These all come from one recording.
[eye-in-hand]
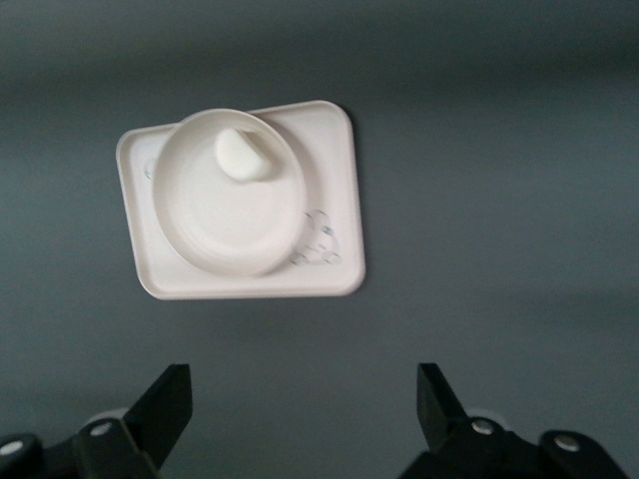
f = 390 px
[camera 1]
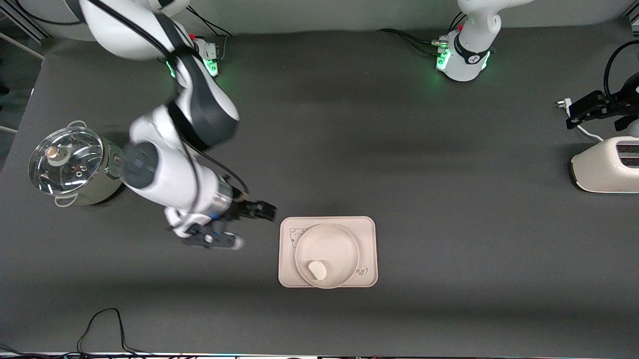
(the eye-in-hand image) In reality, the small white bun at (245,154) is 4 cm wide.
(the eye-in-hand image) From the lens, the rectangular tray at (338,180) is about 43 cm away.
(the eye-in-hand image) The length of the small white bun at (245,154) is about 7 cm.
